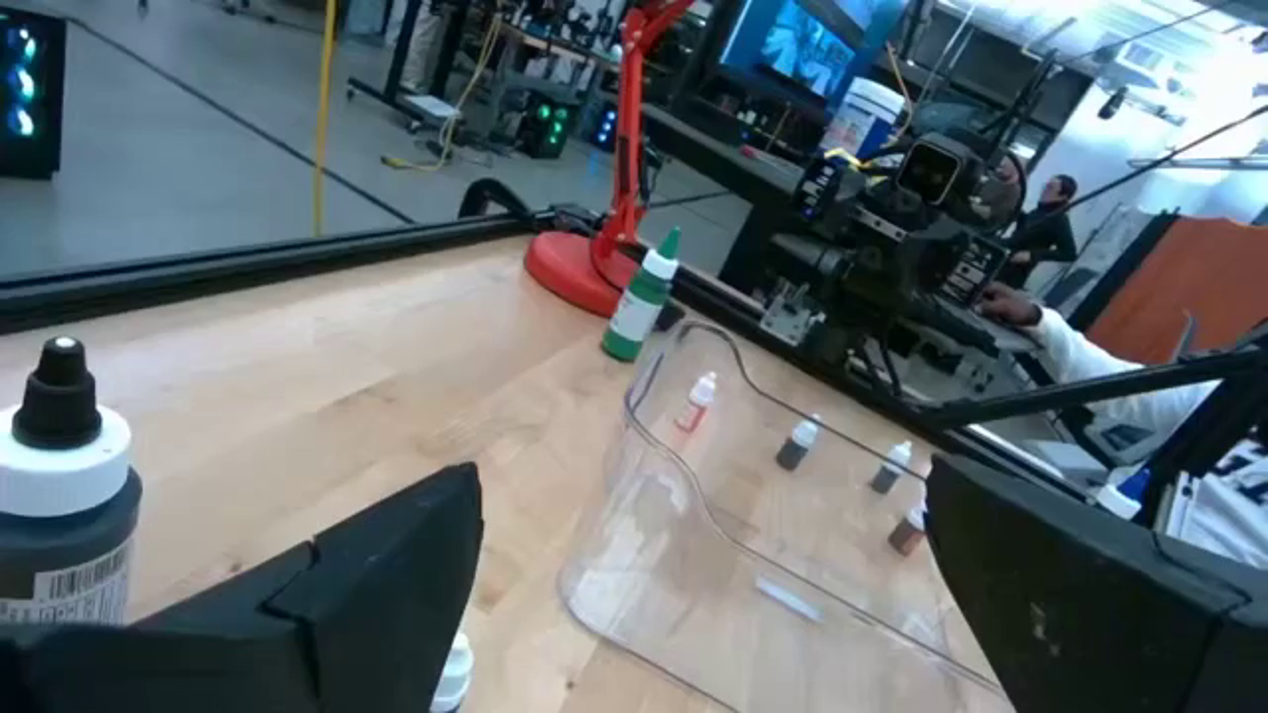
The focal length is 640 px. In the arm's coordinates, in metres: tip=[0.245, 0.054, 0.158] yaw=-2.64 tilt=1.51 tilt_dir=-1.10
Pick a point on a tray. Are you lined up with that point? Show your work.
Tray: pixel (793, 535)
Spot straight below the gripper: below the image
Offset right in the image ~ 0.173 m
Offset up in the image ~ 0.249 m
Image right, in the arm's axes = (cos(yaw), sin(yaw)) = (cos(-2.64), sin(-2.64)) = (-0.877, -0.481)
Image up, in the arm's axes = (-sin(yaw), cos(yaw)) = (0.481, -0.877)
Move = offset right * image right + offset up * image up = 0.173 * (-0.877, -0.481) + 0.249 * (0.481, -0.877) = (-0.032, -0.302) m
Goal = tip + move = (0.245, 0.054) + (-0.032, -0.302) = (0.213, -0.248) m
Distance to move = sqrt((-0.032)**2 + (-0.302)**2) = 0.304 m
Lined up (within 0.02 m)? 0.304 >= 0.02, so no
